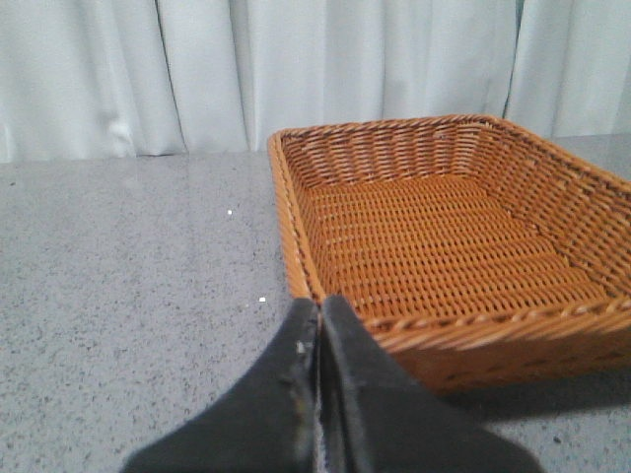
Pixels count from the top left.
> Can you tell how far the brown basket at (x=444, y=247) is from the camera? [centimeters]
37.2 centimeters.
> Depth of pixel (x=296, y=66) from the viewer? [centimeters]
59.6 centimeters.
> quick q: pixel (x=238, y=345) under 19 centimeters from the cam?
No.
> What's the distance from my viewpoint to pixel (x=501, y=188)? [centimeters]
44.8 centimeters.
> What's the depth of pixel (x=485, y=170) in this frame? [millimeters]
479 millimeters.
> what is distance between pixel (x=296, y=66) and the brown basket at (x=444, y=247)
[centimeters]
32.9 centimeters.
